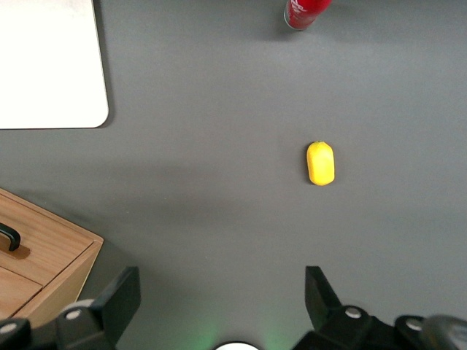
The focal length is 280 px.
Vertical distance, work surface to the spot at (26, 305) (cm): 20.7
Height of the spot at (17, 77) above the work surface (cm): 0.0
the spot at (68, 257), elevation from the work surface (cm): 9.5
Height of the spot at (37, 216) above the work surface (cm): 3.0
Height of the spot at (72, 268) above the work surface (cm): 11.2
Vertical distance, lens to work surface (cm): 52.6
